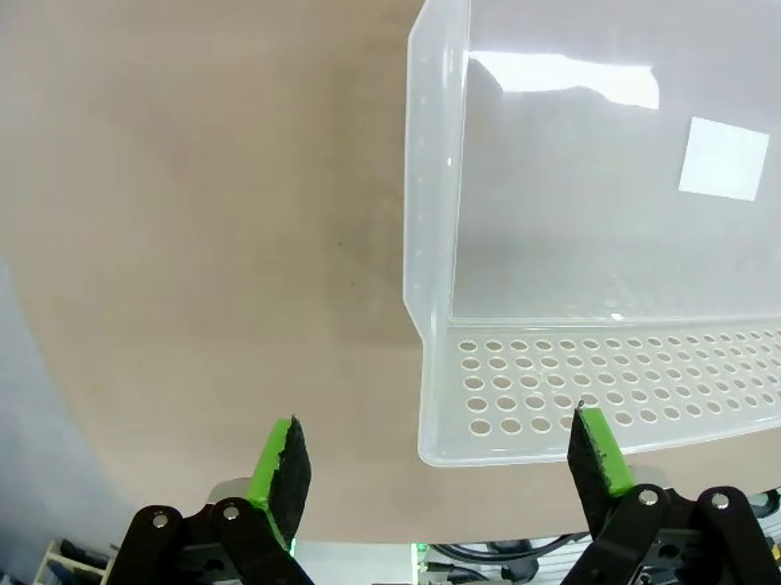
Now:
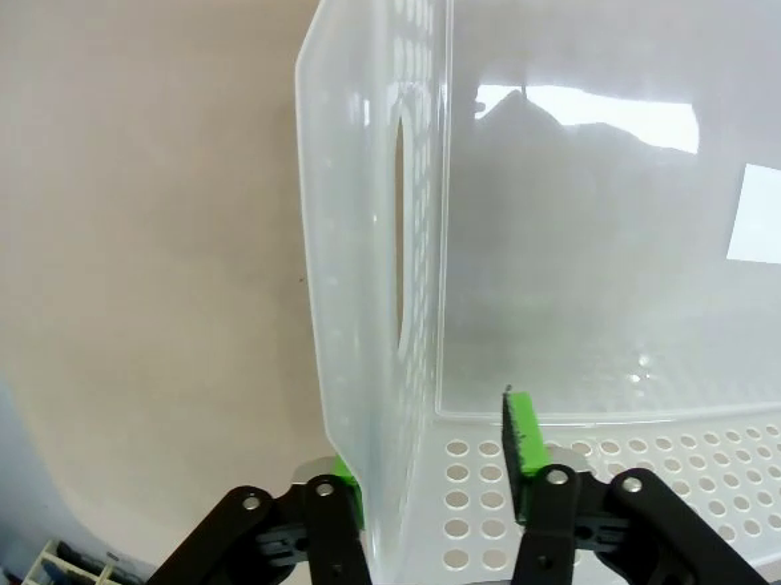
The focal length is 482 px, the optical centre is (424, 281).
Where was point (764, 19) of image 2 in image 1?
[711, 4]
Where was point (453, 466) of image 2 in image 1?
[466, 359]
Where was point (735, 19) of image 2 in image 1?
[686, 5]
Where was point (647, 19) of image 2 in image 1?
[616, 6]
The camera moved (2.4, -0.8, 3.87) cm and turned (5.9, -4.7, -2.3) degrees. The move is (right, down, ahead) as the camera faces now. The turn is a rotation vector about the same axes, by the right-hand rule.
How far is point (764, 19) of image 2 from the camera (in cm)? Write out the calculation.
Match in image 1: (711, 4)
Lens distortion: too large to triangulate
Depth by eye ≈ 11.1 cm
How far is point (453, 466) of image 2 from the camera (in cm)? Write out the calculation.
Match in image 1: (466, 359)
Lens distortion: too large to triangulate
Depth by eye ≈ 15.9 cm
